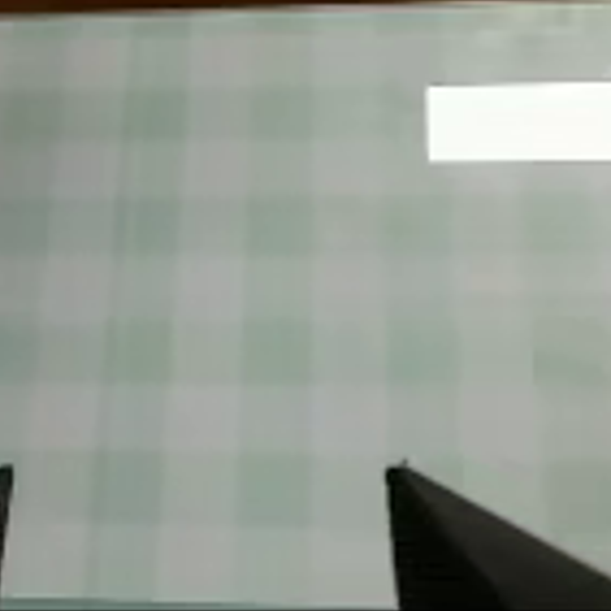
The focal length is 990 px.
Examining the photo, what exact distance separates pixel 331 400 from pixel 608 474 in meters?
0.143

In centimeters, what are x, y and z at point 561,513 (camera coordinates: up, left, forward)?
(-10.4, -12.7, 51.5)

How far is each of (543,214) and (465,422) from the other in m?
0.132

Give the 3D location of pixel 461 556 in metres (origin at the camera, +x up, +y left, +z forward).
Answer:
(-0.040, -0.024, 0.160)

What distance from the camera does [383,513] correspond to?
20.32 inches

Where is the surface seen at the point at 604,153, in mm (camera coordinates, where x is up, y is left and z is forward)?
(87, -171, 596)

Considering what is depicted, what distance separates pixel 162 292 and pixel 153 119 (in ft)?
0.379

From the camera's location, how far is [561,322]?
21.81 inches

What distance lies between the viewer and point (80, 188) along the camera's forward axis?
58.2 cm

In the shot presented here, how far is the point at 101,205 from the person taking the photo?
1.897ft

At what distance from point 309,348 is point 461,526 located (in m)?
0.384

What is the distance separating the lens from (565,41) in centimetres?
62.9

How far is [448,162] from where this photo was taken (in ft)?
1.946

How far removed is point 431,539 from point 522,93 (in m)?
0.482

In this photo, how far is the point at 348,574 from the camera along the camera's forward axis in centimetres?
50.5

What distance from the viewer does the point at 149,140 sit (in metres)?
0.596

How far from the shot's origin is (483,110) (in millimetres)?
608

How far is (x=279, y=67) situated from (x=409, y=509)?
0.475m
